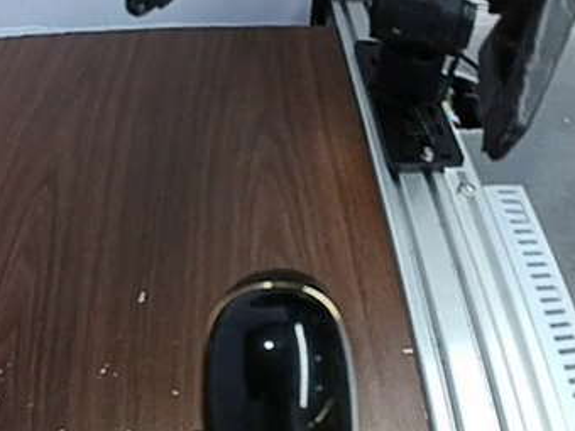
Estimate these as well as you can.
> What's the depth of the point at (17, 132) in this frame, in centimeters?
49.3cm
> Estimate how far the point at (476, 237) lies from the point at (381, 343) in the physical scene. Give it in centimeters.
12.4cm
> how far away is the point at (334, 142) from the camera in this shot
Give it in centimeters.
49.9cm
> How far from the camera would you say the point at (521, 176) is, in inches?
18.8in
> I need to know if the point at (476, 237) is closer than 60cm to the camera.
yes
